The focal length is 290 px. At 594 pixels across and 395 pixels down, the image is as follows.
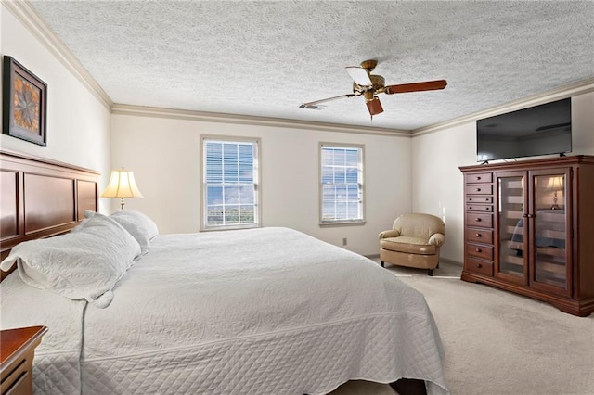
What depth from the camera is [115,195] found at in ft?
10.8

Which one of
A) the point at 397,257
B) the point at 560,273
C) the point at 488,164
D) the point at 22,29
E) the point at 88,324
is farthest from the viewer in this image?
the point at 397,257

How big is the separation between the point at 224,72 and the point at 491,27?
232 centimetres

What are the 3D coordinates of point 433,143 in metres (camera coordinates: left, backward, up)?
(-2.49, -5.35, 0.99)

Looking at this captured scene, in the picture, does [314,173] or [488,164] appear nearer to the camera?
[488,164]

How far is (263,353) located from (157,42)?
94.7 inches

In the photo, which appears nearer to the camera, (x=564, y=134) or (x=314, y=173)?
(x=564, y=134)

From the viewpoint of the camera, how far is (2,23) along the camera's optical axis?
1699 millimetres

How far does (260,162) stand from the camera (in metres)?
4.75

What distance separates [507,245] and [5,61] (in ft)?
16.2

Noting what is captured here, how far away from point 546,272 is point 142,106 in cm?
540

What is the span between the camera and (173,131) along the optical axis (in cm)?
429

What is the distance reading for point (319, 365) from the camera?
162cm

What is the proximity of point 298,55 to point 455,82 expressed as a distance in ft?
6.20

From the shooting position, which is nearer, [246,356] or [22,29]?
[246,356]

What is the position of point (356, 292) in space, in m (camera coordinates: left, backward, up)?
(-0.36, -1.75, -0.57)

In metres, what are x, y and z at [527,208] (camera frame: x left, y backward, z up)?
(-2.66, -3.39, -0.12)

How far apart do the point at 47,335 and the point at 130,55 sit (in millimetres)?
2296

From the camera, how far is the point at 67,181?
97.5 inches

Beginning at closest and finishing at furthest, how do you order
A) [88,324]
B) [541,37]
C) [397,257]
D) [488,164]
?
1. [88,324]
2. [541,37]
3. [488,164]
4. [397,257]

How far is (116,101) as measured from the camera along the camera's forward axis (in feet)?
12.8

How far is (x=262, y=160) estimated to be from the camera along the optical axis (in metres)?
4.77

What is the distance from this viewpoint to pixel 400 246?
4551mm
